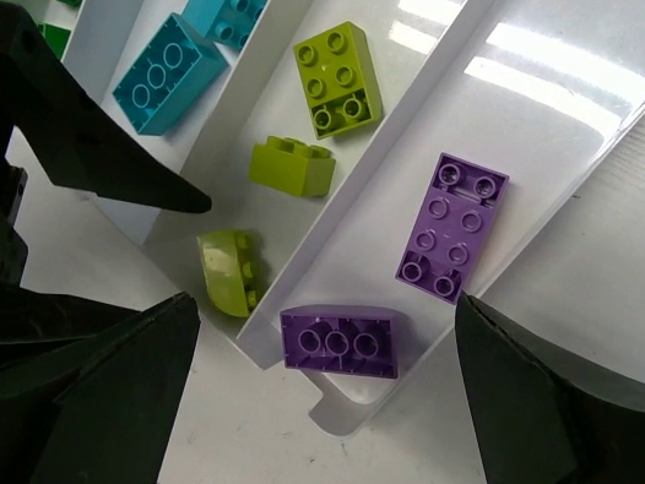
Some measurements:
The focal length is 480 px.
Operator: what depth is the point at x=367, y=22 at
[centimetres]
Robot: 24 centimetres.
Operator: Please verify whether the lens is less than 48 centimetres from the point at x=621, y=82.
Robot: Yep.
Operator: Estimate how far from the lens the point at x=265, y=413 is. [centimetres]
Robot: 31 centimetres.
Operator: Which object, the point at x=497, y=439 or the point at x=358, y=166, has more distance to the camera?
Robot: The point at x=358, y=166.
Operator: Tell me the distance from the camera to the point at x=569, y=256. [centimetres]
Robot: 21 centimetres.
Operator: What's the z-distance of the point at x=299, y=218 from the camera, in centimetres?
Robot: 27 centimetres.
